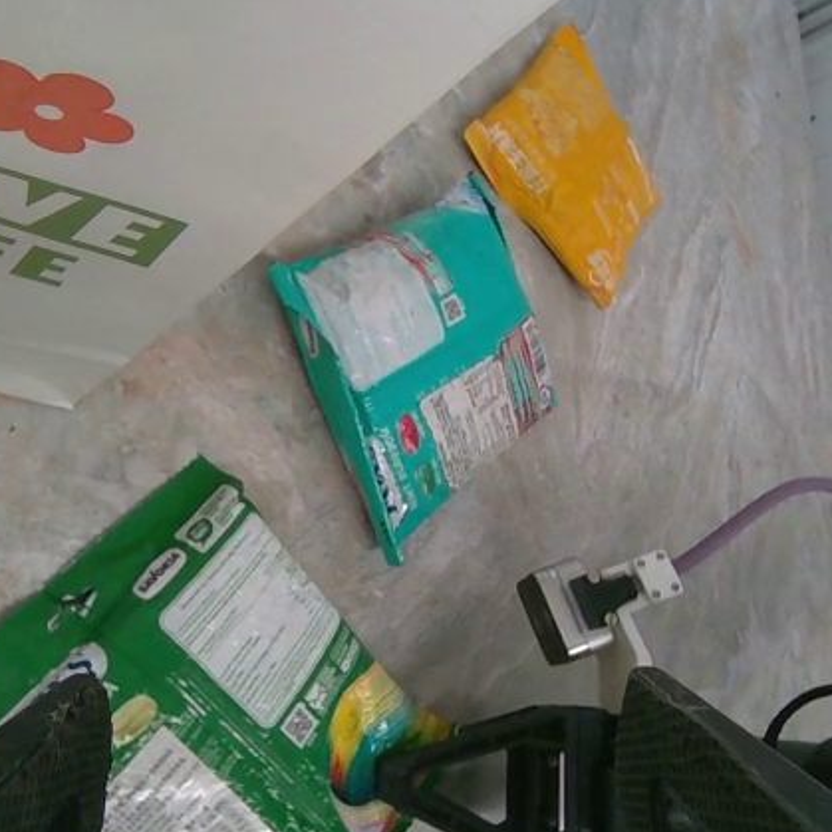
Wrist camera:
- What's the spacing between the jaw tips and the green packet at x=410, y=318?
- 27 centimetres
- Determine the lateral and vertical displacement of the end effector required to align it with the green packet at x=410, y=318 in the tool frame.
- 2 centimetres to the right, then 4 centimetres down
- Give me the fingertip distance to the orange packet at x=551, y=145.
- 42 centimetres
